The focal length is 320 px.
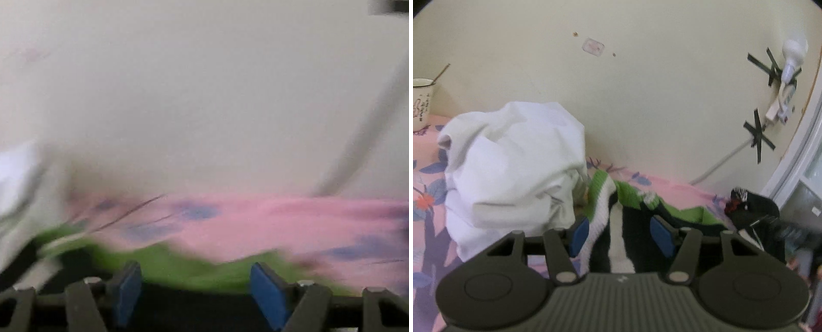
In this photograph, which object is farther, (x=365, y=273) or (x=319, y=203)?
(x=319, y=203)

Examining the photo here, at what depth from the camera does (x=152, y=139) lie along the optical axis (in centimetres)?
40.0

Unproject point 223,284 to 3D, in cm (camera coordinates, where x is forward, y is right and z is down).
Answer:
(26.9, 1.7, 10.4)

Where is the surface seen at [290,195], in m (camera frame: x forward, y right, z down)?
(0.396, 0.110, 0.038)

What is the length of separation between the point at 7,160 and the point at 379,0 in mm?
535

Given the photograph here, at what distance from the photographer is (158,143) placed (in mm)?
401

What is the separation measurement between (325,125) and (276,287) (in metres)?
0.294

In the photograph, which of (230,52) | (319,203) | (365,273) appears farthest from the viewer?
(319,203)

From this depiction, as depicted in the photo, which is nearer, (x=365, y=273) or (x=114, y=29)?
(x=365, y=273)

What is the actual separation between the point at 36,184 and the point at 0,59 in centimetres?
20.9

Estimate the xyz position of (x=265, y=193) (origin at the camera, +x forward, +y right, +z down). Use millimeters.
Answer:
(402, 79, 35)

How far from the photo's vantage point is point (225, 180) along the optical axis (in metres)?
0.405

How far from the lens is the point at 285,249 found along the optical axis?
13.94 inches

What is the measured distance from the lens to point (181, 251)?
0.364m

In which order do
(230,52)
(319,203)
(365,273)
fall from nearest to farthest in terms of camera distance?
(365,273) → (230,52) → (319,203)

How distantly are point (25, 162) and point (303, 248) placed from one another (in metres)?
0.382

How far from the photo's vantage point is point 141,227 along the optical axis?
0.416 meters

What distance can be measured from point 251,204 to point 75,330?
1.183 feet

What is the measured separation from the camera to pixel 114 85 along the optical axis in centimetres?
37.8

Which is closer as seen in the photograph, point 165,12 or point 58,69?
point 165,12

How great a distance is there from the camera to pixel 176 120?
15.15 inches

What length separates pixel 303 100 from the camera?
348mm

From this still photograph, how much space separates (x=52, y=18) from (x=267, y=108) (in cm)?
30.1
